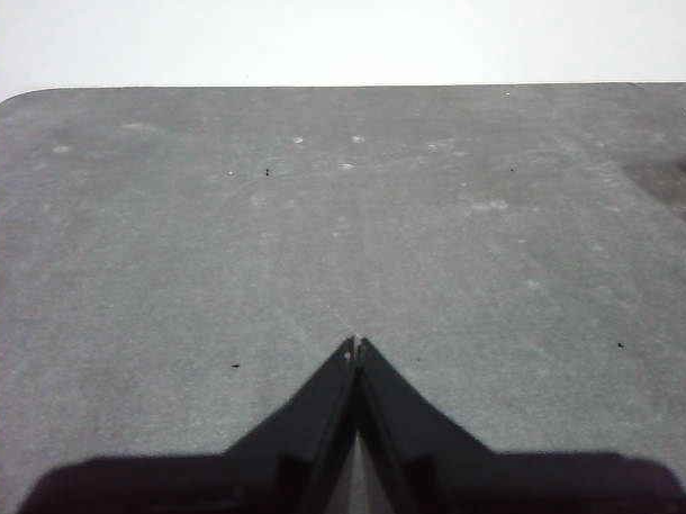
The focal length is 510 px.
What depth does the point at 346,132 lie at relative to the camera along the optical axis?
56.3cm

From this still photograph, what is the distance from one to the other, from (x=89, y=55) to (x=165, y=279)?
46.9 cm

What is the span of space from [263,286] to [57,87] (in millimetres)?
531

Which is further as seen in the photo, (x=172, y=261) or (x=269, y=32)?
(x=269, y=32)

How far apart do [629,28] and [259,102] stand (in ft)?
1.65

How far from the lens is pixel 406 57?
0.68 m

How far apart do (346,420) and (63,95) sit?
27.30 inches

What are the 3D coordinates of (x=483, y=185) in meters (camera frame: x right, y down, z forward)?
(0.126, -0.065, 0.456)

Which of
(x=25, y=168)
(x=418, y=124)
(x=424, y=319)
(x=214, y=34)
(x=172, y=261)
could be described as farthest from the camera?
(x=214, y=34)

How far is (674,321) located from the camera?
30.7cm

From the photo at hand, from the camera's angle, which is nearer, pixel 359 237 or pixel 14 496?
pixel 14 496

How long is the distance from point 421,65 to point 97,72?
425mm

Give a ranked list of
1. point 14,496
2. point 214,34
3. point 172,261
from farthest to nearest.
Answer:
point 214,34, point 172,261, point 14,496

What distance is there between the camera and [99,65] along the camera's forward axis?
0.67 meters

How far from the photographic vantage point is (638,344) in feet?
0.95

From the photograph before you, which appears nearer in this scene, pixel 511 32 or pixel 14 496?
pixel 14 496

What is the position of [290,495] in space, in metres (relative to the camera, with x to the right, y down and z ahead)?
(-0.006, 0.029, 0.062)

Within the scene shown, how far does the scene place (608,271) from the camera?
349mm

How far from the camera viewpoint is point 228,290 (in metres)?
0.33

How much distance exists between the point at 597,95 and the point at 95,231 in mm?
631

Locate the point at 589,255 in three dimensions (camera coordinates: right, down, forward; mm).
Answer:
(177, -1, 364)

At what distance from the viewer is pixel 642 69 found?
70.8 cm

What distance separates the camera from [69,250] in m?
0.37
